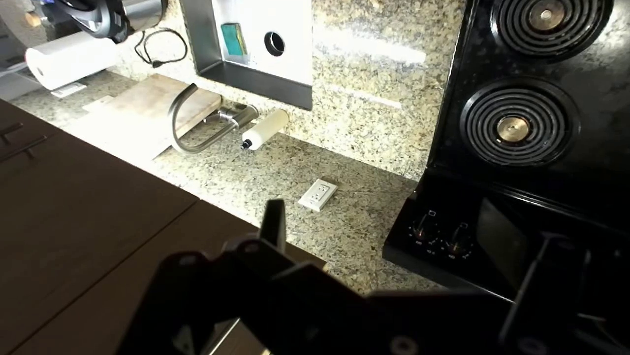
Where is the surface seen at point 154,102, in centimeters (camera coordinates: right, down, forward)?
(-61.9, -28.9, 137.6)

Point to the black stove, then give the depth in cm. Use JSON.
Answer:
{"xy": [547, 182], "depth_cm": 77.5}

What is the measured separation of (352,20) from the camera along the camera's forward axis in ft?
2.810

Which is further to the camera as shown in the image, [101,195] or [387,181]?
[387,181]

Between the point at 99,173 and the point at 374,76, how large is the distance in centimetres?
64.5

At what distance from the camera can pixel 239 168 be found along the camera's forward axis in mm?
1152

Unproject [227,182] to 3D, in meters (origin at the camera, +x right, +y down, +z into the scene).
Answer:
(-0.277, 0.012, 1.116)

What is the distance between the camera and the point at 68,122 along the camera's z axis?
1.392 meters

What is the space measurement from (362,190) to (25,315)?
0.788 m

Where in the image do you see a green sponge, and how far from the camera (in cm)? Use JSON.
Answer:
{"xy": [233, 40], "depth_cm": 123.5}

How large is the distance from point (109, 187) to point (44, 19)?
1145mm

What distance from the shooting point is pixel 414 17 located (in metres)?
0.777

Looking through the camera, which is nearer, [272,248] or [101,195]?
[272,248]

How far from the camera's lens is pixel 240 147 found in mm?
1221

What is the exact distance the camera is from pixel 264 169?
3.743ft

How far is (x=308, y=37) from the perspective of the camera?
3.450 feet

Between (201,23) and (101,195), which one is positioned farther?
(201,23)

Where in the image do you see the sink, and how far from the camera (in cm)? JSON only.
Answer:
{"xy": [260, 82], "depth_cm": 124.6}

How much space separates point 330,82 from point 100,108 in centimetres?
95.3

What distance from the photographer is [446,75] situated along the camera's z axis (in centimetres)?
81.4
